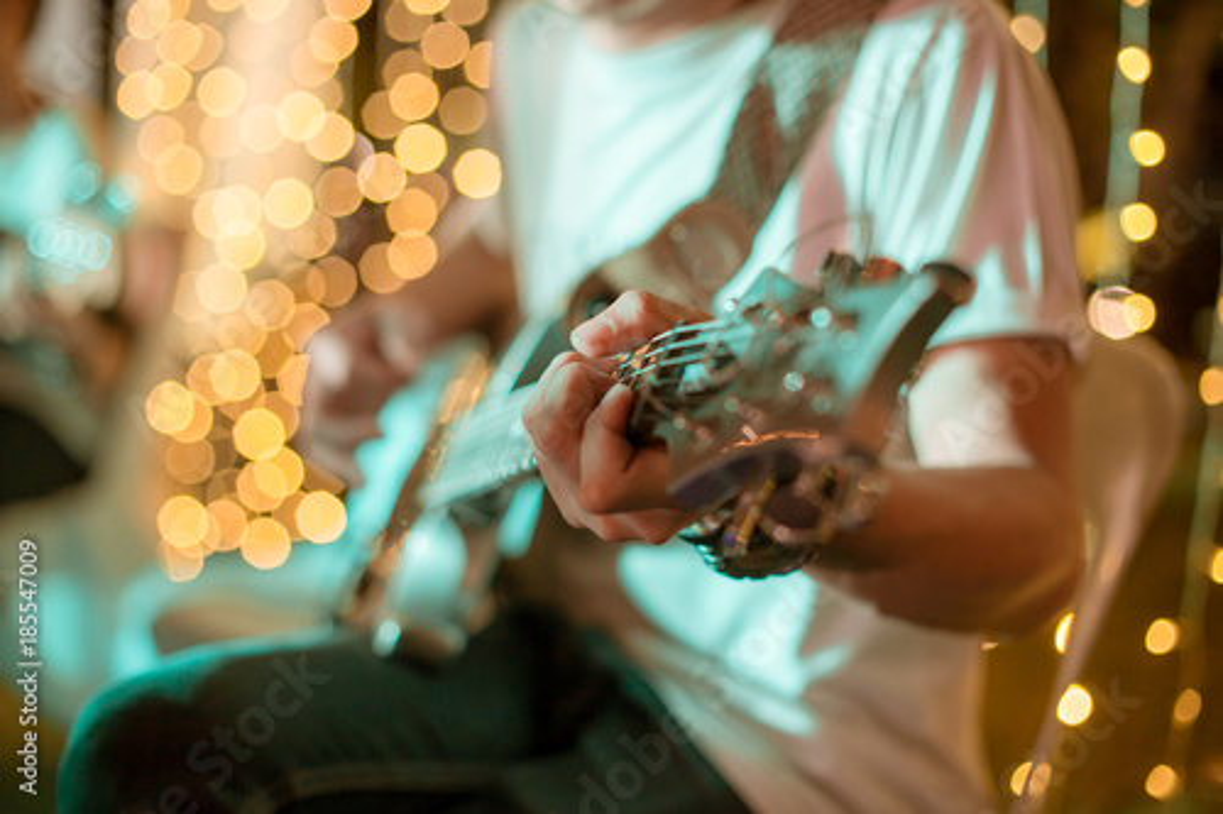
Next: overall length of the headstock. (in centimetres) Answer in JSON. Answer: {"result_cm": 19}
What is the depth value of the guitar at 683,402? (in centimetres) Answer in JSON. Answer: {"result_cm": 76}
Tell me the distance from the viewpoint to the headstock. (in centimetres) Answer in JSON. Answer: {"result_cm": 70}
